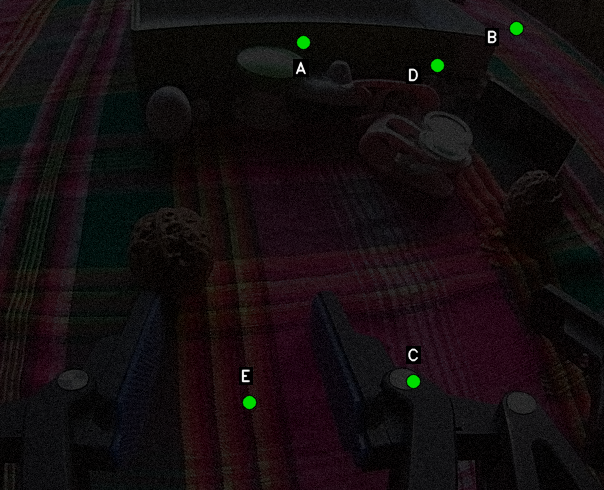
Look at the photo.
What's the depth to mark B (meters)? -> 0.379
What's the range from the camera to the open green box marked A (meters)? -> 0.199
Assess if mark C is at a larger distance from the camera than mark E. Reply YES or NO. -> NO
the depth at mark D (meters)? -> 0.238
